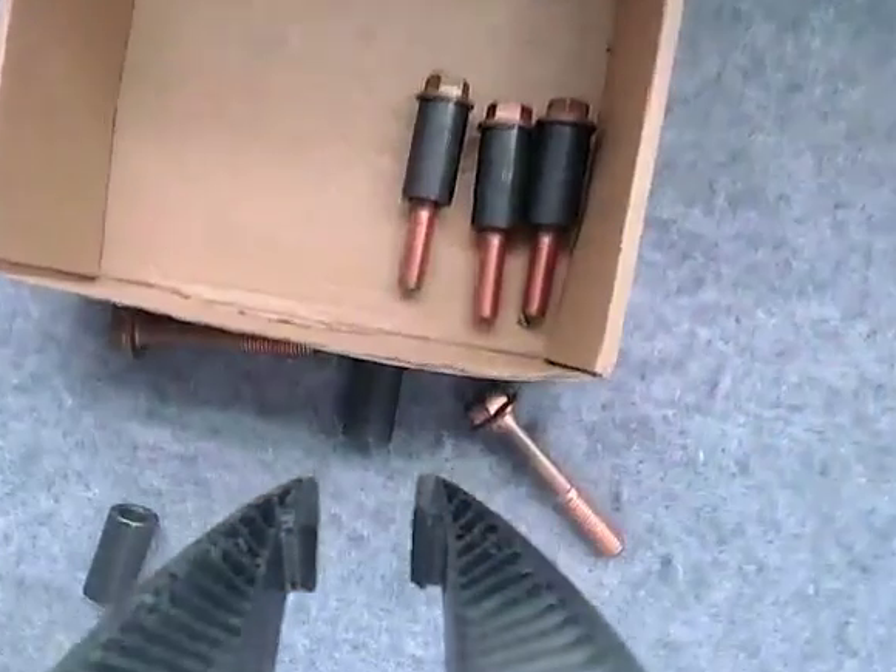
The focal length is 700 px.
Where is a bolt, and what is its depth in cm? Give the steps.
Position in the image: (492, 413)
Edges: (482, 399), (623, 544)
Apparent span = sqrt((623 - 482)**2 + (544 - 399)**2) = 202 px
Physical span ~ 7.3 cm
Depth = focal length * physical span / apparent span = 700 * 7.3 / 202 = 25.3 cm
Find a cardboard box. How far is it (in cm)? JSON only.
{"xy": [193, 158], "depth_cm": 26.9}
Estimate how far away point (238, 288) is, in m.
0.268
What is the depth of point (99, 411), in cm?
27.6
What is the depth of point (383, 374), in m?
0.263
